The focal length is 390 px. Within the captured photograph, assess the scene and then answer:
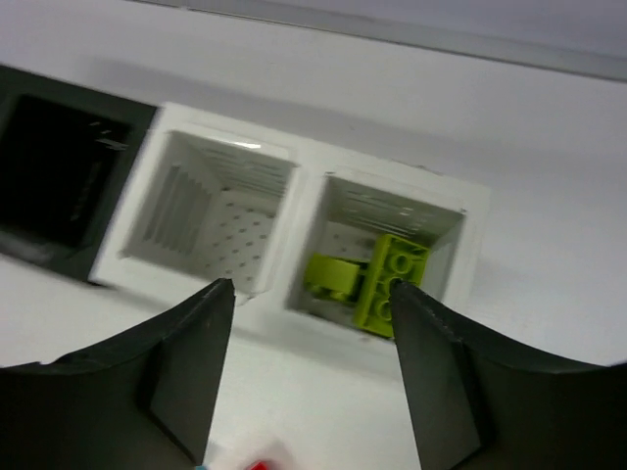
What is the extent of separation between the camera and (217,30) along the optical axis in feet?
1.223

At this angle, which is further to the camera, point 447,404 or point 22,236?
point 22,236

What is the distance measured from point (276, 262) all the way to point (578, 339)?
0.261 meters

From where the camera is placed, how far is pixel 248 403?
307 mm

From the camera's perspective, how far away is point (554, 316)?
12.04 inches

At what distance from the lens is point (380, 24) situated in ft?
1.211

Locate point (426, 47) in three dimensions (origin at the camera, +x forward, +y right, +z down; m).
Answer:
(0.362, 0.110, -0.176)

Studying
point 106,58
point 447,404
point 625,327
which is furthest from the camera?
point 106,58

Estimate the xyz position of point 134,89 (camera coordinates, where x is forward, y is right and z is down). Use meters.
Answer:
(0.365, -0.167, -0.137)

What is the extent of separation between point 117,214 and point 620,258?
373 mm

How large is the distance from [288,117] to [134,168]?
0.570ft

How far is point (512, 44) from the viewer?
356 mm

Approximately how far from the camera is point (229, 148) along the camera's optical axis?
21.5cm

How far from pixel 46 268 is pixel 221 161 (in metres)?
0.114

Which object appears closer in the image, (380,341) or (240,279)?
(380,341)

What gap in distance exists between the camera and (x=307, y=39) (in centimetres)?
36.5

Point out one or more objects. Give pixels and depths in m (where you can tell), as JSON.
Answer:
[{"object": "black bins", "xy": [49, 137], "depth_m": 0.252}, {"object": "green bricks", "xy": [395, 279]}, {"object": "end white bin", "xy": [473, 257], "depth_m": 0.192}]

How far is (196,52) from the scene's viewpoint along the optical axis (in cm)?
36.9
